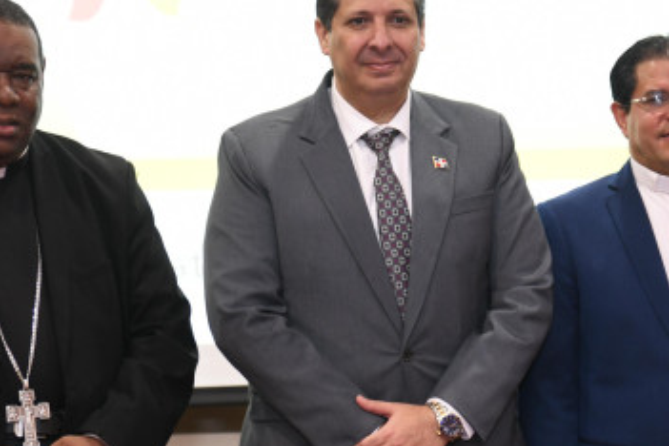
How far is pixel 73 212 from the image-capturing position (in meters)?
2.81

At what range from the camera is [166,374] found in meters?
2.80

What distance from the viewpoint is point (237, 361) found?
8.87ft

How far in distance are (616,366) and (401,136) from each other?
0.59m

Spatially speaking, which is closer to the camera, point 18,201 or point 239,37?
point 18,201

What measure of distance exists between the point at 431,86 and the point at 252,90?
582 millimetres

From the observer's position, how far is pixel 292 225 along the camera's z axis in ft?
8.92

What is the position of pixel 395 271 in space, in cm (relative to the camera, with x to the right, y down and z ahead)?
(11, 9, 271)

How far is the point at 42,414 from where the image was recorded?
2671 millimetres

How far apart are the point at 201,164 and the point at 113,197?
7.14 feet

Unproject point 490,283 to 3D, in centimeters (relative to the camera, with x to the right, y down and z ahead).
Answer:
(29, 11, 280)

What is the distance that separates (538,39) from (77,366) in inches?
107

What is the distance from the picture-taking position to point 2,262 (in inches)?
108

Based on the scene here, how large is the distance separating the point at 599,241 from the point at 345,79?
587 mm

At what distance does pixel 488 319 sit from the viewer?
272 centimetres

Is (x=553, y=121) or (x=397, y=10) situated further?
(x=553, y=121)

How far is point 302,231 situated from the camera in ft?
8.89

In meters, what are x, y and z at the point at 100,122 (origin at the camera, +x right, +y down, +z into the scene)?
(-0.75, -0.32, 5.02)

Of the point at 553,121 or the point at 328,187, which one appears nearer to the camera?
the point at 328,187

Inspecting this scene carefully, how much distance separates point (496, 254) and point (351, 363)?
0.34m

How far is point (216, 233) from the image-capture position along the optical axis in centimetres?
276
